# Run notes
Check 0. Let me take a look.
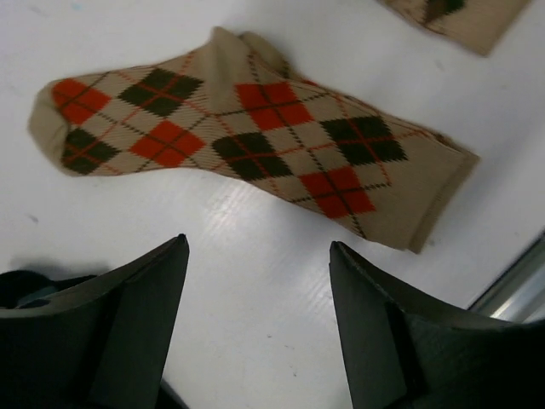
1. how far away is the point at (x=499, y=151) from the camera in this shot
about 8.1 in
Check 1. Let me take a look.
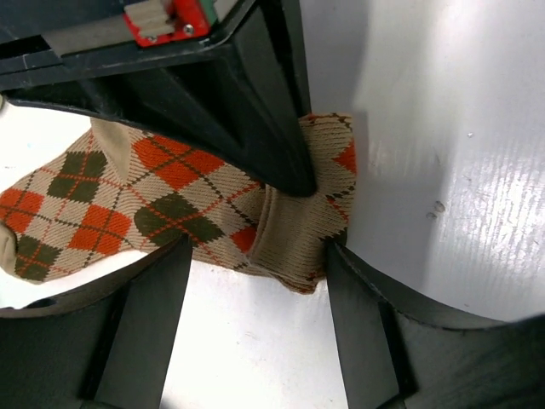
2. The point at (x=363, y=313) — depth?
about 3.5 in
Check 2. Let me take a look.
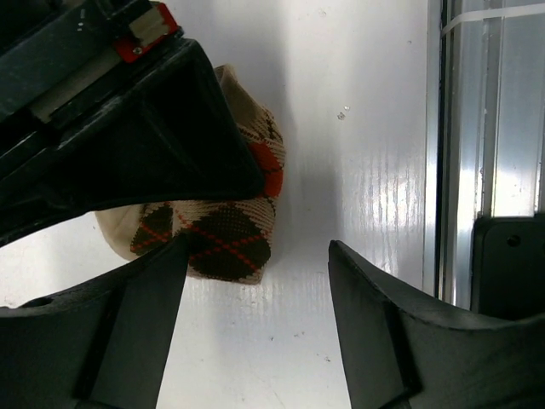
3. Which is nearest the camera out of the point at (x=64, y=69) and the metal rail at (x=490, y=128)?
the point at (x=64, y=69)
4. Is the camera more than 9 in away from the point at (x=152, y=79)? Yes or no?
no
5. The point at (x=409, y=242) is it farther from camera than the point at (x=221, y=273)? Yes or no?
yes
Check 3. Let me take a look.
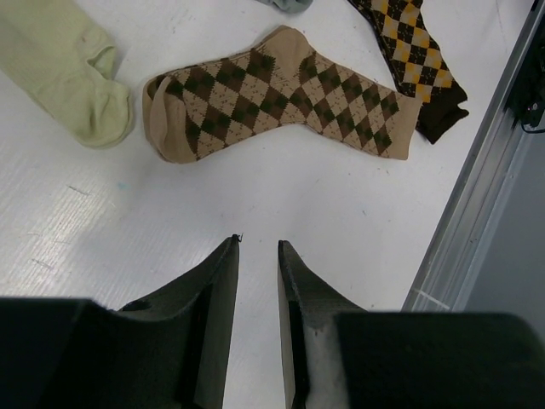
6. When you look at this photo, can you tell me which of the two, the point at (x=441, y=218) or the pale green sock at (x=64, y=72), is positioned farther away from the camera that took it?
the point at (x=441, y=218)
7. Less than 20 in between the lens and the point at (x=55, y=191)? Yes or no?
yes
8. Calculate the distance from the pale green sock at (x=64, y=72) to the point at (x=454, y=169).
about 17.8 in
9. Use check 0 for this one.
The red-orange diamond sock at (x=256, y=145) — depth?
about 8.9 in
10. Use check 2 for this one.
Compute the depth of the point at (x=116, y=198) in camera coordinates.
about 4.7 in
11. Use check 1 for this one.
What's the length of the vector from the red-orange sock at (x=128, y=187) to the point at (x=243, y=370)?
about 5.0 in
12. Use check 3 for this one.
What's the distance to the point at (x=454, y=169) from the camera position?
about 17.6 in
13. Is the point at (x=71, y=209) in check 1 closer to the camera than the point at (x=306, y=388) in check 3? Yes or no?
no
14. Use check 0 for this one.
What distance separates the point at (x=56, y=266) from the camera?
about 11.4 in
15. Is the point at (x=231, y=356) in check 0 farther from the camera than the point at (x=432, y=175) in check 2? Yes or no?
yes
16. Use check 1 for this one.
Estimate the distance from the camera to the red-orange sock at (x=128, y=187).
about 7.5 in
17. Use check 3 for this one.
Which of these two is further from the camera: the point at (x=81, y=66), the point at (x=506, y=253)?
the point at (x=506, y=253)
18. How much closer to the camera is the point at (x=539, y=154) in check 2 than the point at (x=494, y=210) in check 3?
12.2 in
